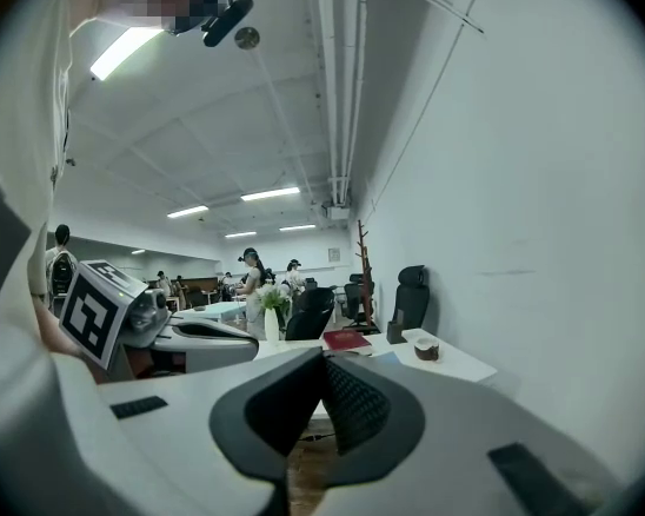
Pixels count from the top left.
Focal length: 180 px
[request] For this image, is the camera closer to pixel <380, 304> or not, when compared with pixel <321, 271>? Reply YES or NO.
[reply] YES.
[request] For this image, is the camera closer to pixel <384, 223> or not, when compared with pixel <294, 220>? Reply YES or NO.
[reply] YES.
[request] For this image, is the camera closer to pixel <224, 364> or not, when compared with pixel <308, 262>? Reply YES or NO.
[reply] YES.
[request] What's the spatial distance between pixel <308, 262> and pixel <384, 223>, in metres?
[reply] Approx. 3.05 metres.
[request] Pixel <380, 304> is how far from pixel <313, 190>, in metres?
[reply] Approx. 3.20 metres.
